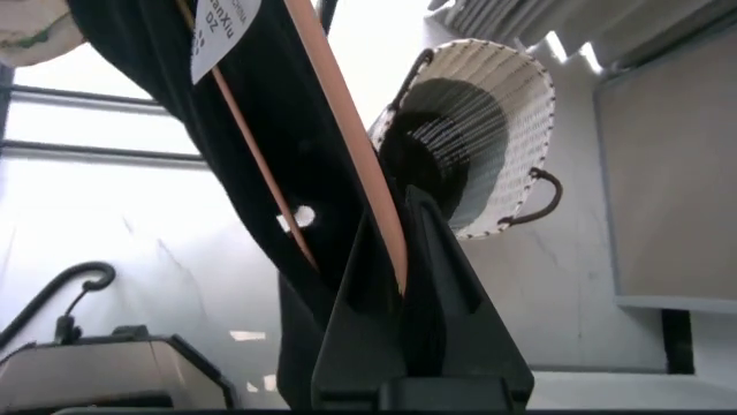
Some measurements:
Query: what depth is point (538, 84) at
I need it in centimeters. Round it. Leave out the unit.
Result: 82
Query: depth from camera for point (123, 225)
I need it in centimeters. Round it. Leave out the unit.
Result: 92
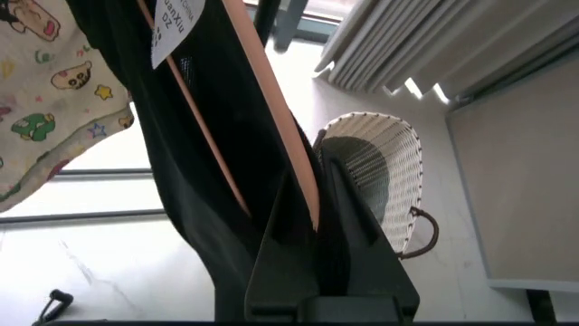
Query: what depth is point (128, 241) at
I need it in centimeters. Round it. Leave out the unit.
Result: 93
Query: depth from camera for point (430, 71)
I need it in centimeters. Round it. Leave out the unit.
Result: 129
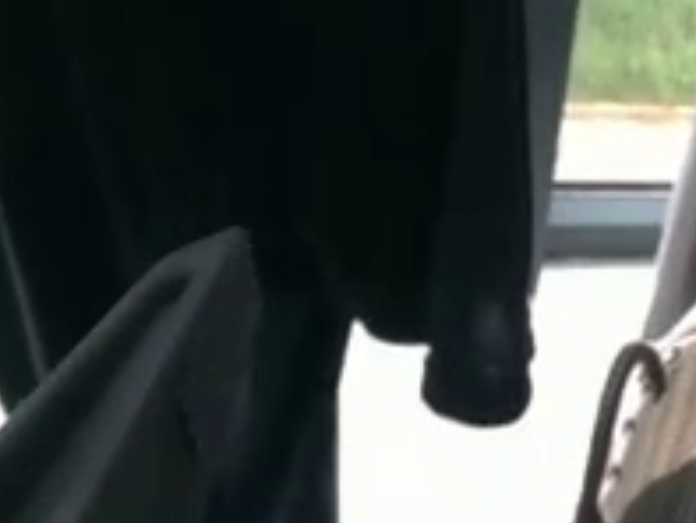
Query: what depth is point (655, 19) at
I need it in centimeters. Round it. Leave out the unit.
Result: 135
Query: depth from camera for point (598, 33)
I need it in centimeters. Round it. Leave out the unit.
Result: 136
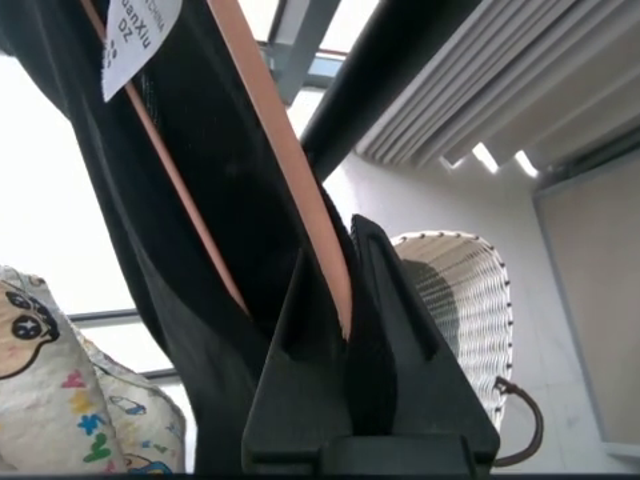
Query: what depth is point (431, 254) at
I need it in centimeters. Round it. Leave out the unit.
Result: 84
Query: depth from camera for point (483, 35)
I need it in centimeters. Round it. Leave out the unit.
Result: 83
